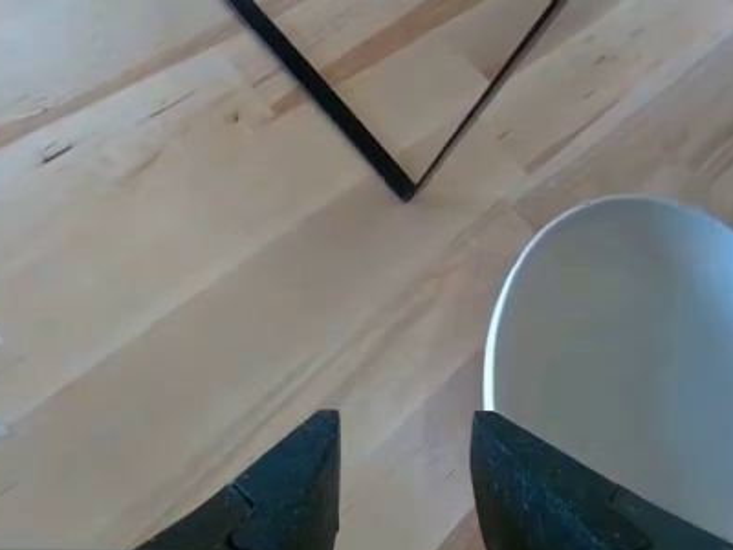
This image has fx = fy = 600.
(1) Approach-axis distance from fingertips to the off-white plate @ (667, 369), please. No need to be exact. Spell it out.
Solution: seventeen centimetres
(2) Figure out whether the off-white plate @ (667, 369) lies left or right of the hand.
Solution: right
